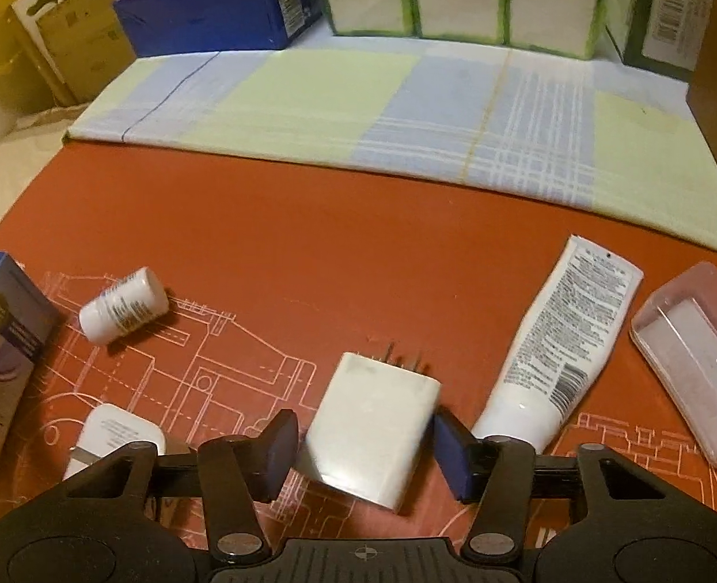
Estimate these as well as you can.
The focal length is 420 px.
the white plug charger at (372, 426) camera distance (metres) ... 0.145
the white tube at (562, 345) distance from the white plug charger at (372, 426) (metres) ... 0.087
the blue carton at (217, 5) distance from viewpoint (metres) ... 0.341
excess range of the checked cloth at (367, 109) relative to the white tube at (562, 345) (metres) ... 0.126
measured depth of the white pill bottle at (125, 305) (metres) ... 0.197
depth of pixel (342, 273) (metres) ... 0.218
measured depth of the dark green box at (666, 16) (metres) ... 0.243
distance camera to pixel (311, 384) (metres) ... 0.187
